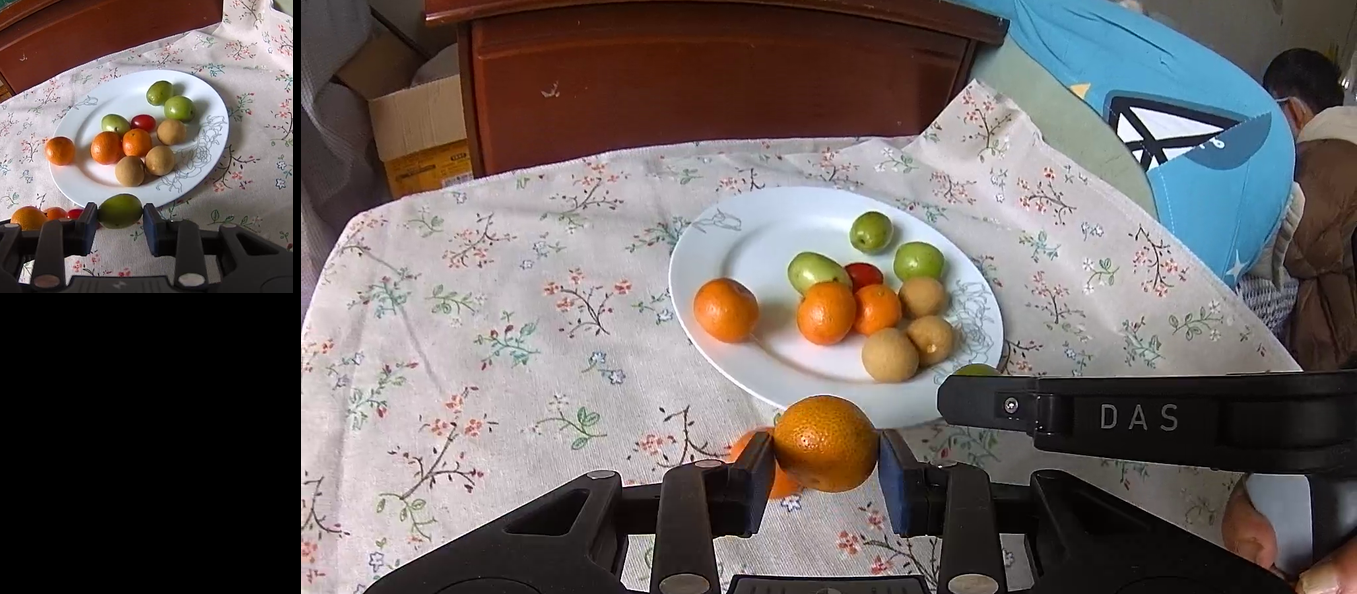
**Estimate the real-world distance between the cherry tomato at pixel 142,122 and the held mandarin at pixel 27,217.**
15.0 cm

**which of the cherry tomato at pixel 142,122 and the green fruit at pixel 120,210 does the camera see from farther away**
the cherry tomato

**What's the z-distance of the held mandarin at pixel 27,217 from the camera?**
16.8 cm

**Pixel 34,52 and pixel 91,267: which is further from the camera?**
pixel 34,52

**distance from camera to pixel 103,24?**
35.7 cm

**How much further from the camera does pixel 22,117 appear to be than pixel 83,191?**
14.3 cm

**Where along the depth axis is pixel 44,134, counting from the camera?**
32.8 cm

**Pixel 120,124 is how far from the camera?**
25.9 cm

